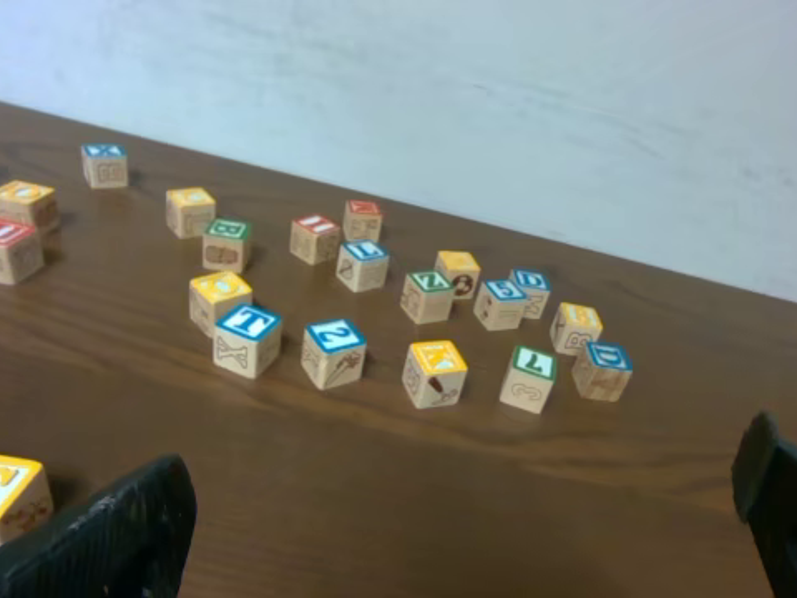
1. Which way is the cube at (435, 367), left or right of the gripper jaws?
left
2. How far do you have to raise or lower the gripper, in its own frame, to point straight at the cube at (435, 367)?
down: 10.7 centimetres
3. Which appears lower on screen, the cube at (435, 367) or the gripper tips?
the gripper tips
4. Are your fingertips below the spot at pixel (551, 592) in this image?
no
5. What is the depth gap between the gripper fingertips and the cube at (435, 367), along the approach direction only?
about 21.3 centimetres
